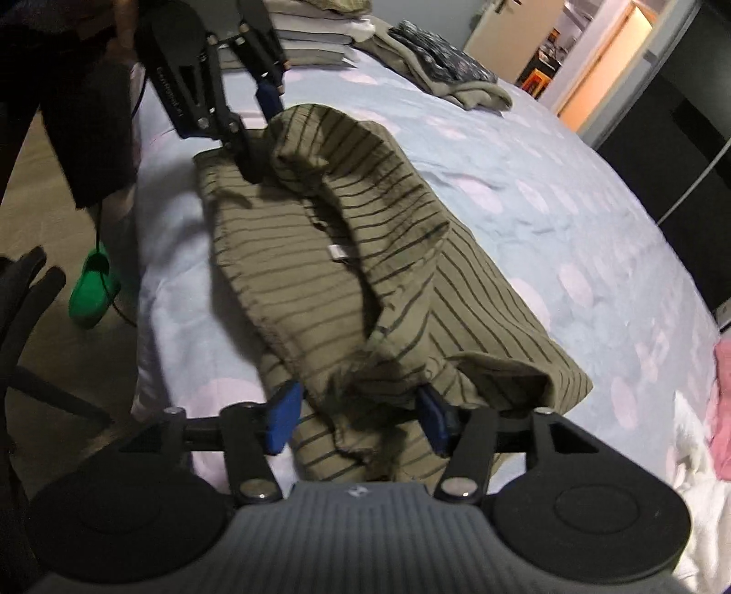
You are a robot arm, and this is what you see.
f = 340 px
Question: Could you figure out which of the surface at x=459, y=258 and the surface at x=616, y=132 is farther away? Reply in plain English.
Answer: The more distant is the surface at x=616, y=132.

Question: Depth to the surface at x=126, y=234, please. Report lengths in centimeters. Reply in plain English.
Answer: Roughly 31.0 cm.

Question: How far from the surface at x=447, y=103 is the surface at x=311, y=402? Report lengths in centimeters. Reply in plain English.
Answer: Around 68.8 cm, point to point.

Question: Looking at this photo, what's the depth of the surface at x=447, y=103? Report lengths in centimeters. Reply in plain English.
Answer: Its depth is about 61.6 cm.

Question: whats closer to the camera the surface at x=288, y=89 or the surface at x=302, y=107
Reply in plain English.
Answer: The nearer one is the surface at x=302, y=107.

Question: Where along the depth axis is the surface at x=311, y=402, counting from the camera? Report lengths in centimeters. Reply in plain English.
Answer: Estimated at 16.6 cm.

